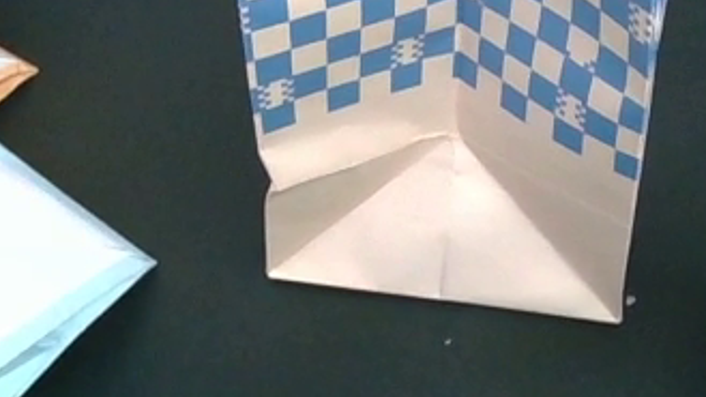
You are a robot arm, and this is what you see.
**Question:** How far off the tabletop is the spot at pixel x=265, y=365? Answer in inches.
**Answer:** Around 0.0 inches.

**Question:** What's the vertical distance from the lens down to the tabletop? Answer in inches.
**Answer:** Around 12.6 inches.

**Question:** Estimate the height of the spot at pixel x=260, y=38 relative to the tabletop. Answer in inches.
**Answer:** Around 5.6 inches.

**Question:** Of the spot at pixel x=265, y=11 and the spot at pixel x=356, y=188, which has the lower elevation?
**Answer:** The spot at pixel x=356, y=188.

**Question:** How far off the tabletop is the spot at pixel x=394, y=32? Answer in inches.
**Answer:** Around 4.9 inches.

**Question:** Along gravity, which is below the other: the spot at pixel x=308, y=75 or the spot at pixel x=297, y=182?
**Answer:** The spot at pixel x=297, y=182.

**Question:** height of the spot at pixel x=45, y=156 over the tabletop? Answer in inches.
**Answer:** Around 0.0 inches.

